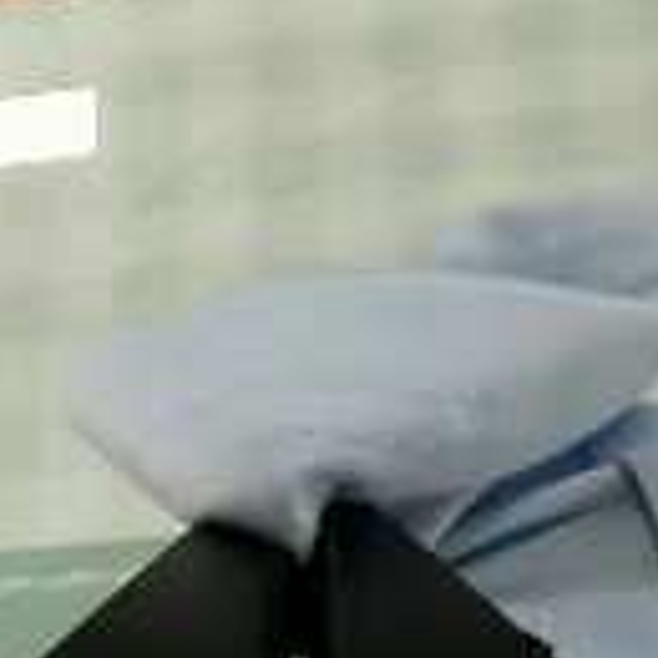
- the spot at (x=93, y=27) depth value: 776 millimeters
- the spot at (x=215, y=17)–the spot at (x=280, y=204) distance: 147 millimeters
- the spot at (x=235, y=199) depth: 707 millimeters
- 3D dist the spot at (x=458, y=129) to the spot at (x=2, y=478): 323 millimeters
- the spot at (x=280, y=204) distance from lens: 702 millimeters
